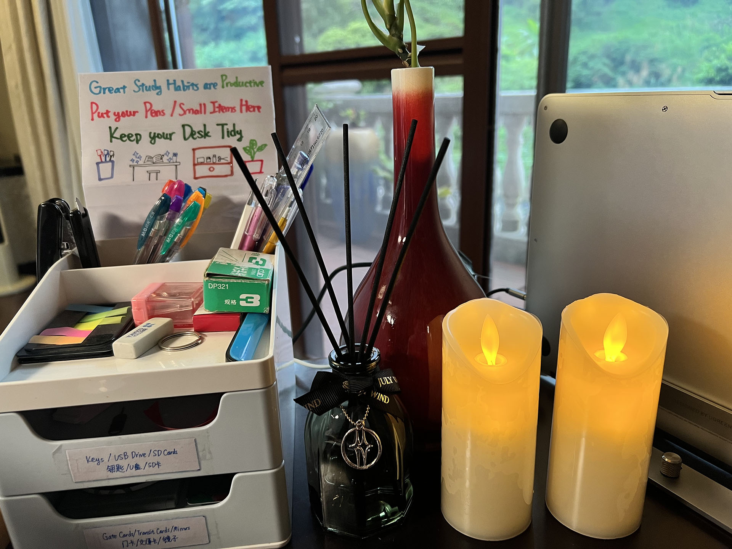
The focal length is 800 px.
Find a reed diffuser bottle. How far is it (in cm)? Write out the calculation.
Position in the image: (357, 384)
Opposite edges: (345, 126), (359, 536)
Size in the image = √((359 - 345)² + (536 - 126)²) = 410 px
Actual size ≈ 28.4 cm
Depth = focal length × actual size / size in the image = 800 × 28.4 / 410 = 55.4 cm
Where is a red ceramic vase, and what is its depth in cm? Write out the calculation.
Position in the image: (421, 268)
Opposite edges: (415, 69), (418, 447)
Size in the image = √((418 - 415)² + (447 - 69)²) = 378 px
Actual size ≈ 28.8 cm
Depth = focal length × actual size / size in the image = 800 × 28.8 / 378 = 61.0 cm
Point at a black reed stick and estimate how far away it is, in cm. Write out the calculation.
Position in the image: (385, 238)
Opposite edges: (358, 361), (413, 119)
Size in the image = √((413 - 358)² + (361 - 119)²) = 248 px
Actual size ≈ 16.8 cm
Depth = focal length × actual size / size in the image = 800 × 16.8 / 248 = 54.2 cm
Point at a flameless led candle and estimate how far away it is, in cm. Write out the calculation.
Position in the image: (605, 414)
Opposite edges: (592, 535), (616, 296)
Size in the image = √((616 - 592)² + (535 - 296)²) = 240 px
Actual size ≈ 16.2 cm
Depth = focal length × actual size / size in the image = 800 × 16.2 / 240 = 54.0 cm
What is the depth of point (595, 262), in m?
0.66
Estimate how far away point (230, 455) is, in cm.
53.0
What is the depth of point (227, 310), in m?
0.60
